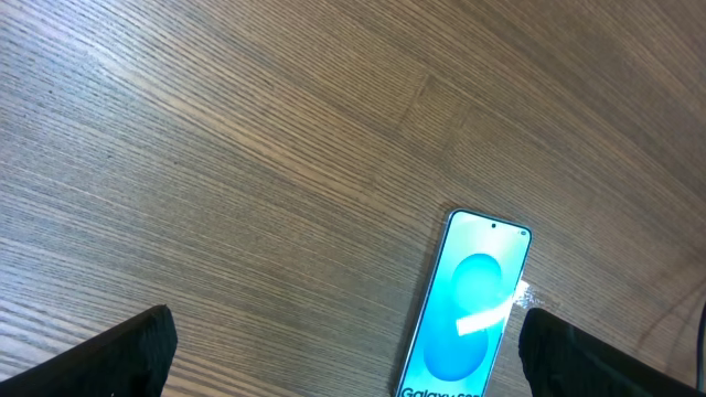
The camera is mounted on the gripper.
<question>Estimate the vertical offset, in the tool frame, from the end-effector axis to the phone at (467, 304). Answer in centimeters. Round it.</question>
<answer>You'd move 10 centimeters down.</answer>
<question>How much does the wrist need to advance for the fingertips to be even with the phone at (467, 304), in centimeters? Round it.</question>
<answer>12 centimeters in the pointing direction.</answer>
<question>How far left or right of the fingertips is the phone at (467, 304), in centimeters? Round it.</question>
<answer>For the phone at (467, 304): 8 centimeters right.</answer>
